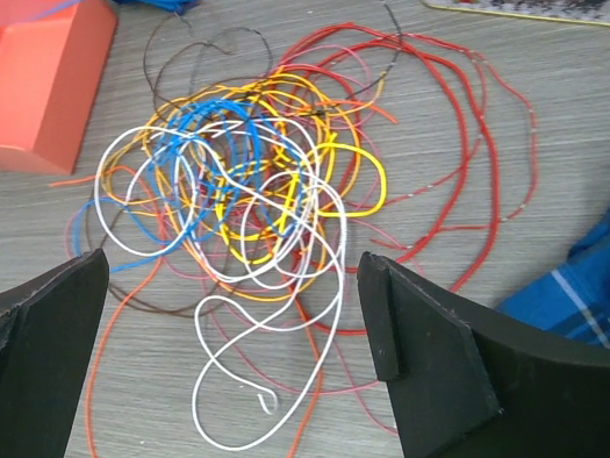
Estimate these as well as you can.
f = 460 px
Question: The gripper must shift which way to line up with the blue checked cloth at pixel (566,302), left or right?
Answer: right

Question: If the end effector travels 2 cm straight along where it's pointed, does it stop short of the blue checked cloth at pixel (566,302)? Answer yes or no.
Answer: yes

